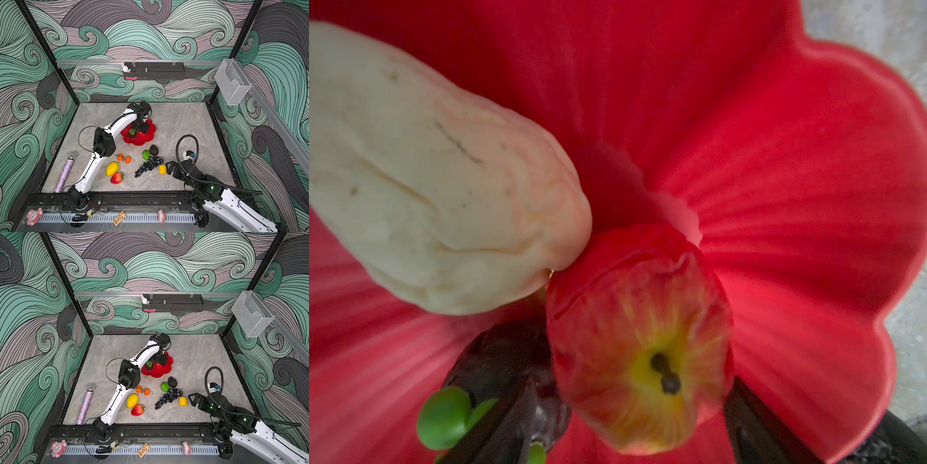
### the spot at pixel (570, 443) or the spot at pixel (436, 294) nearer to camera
the spot at pixel (436, 294)

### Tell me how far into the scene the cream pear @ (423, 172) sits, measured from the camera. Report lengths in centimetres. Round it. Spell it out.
six centimetres

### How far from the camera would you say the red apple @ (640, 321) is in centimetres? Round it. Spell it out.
seven centimetres

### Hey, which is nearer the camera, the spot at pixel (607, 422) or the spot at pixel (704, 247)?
the spot at pixel (607, 422)

